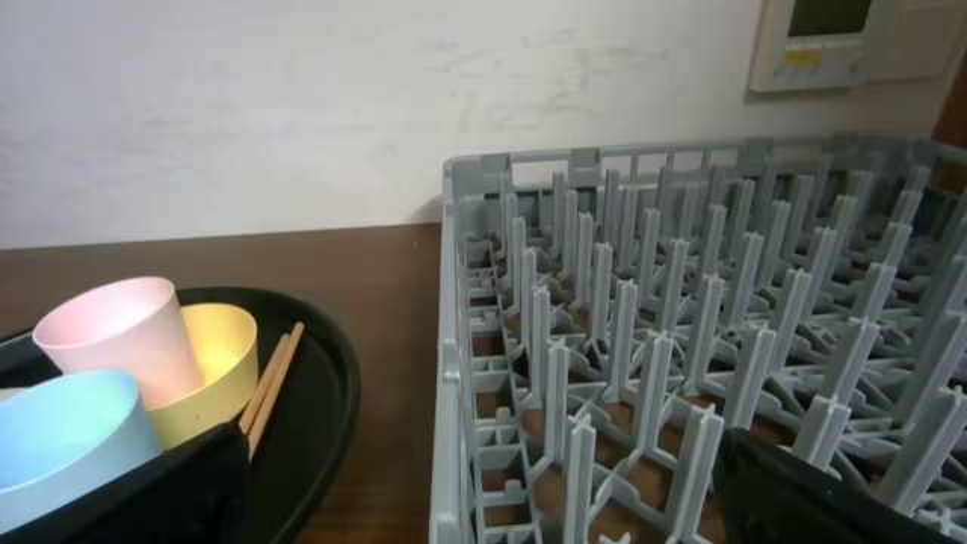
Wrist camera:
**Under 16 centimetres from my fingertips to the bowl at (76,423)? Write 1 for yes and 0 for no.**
0

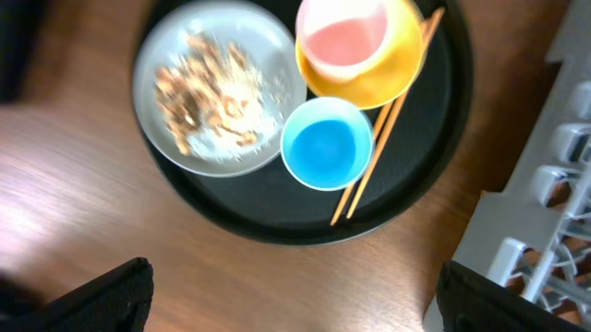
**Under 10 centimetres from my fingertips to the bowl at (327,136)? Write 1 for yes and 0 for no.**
0

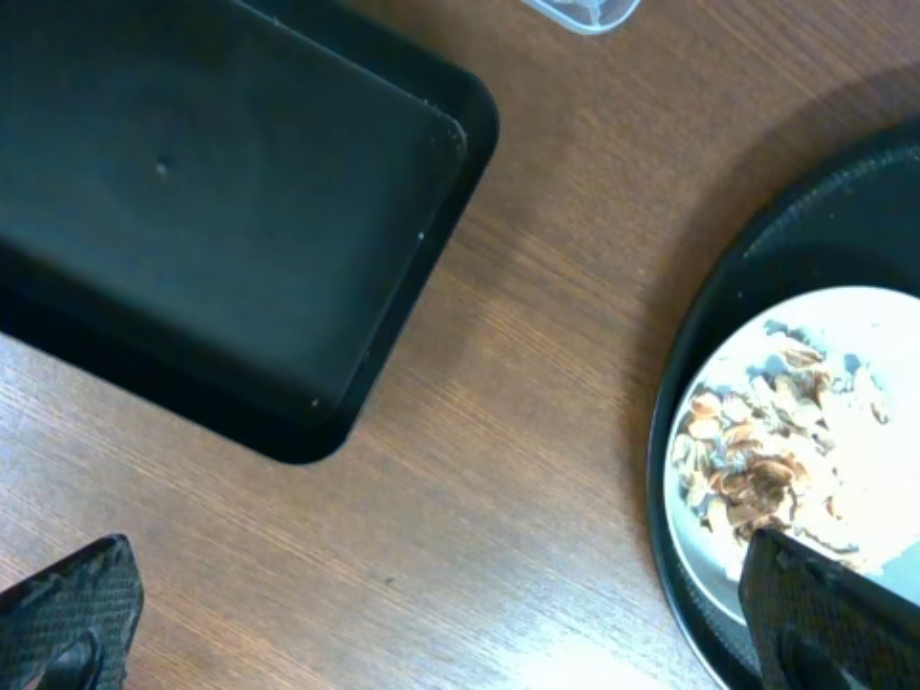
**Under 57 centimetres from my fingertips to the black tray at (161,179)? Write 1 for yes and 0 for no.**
1

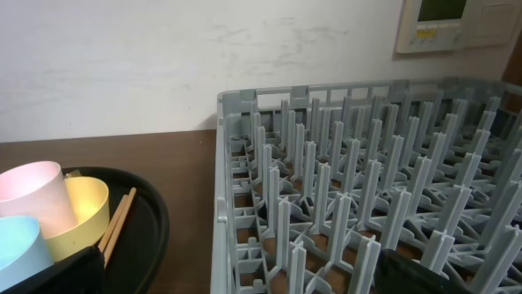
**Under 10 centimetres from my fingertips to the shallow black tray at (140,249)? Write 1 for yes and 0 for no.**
0

